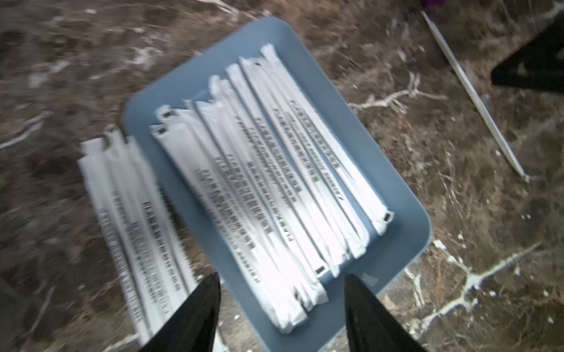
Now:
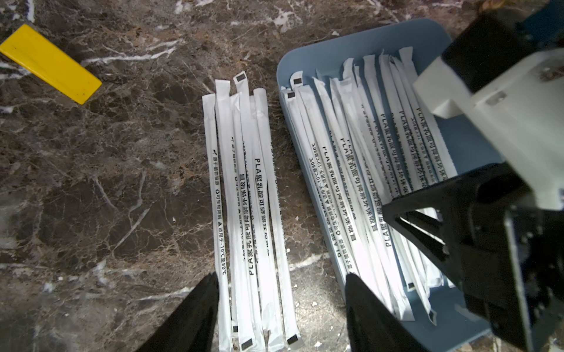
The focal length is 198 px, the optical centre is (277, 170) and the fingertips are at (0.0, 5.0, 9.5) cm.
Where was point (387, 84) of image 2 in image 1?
[257, 87]
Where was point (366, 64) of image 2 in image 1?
[231, 75]
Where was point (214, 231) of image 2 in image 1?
[121, 284]
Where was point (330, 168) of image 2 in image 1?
[215, 189]
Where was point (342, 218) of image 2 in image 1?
[237, 232]
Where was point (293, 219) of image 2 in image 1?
[198, 246]
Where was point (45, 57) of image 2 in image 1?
out of view
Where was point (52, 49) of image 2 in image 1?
out of view
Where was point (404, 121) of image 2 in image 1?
[280, 117]
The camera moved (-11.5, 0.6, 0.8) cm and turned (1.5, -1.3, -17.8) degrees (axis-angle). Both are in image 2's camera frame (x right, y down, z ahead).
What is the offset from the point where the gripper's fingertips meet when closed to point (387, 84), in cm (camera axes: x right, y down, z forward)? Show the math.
Same point in image 1: (257, 87)
Lens distortion: small
With the camera's turn undone = (257, 87) rotated by (-1.5, 1.3, 17.8) degrees = (287, 92)
Disparity in x = 287 - 387 = -100 px
Pixels from centre = 287 - 277 = 10 px
Depth = (focal length * move right - pixels from centre * move ahead) / disparity = (198 * (-11.5) - 10 * 0.8) / (-100) = (-2277 - 8) / (-100) = -2285 / (-100) = 22.9 cm
Right of the camera: about 12.8 cm
Down from the camera: about -9.4 cm
From the fingertips = (right, down, depth) - fingertips = (12.8, -9.4, 22.9) - (0.0, 5.0, 9.5) = (12.8, -14.4, 13.4) cm
Between the fingers? no
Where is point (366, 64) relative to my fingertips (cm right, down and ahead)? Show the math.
Same point in image 1: (231, 75)
Lens distortion: small
With the camera's turn undone = (231, 75) rotated by (-1.5, 1.3, 17.8) degrees = (266, 73)
Disparity in x = 266 - 366 = -100 px
Pixels from centre = 266 - 277 = -11 px
Depth = (focal length * move right - pixels from centre * move ahead) / disparity = (198 * (-11.5) - (-11) * 0.8) / (-100) = (-2277 - (-8.8)) / (-100) = -2268.2 / (-100) = 22.7 cm
Right of the camera: about 10.3 cm
Down from the camera: about -11.4 cm
From the fingertips = (right, down, depth) - fingertips = (10.3, -11.4, 22.7) - (0.0, 5.0, 9.5) = (10.3, -16.4, 13.2) cm
Between the fingers? no
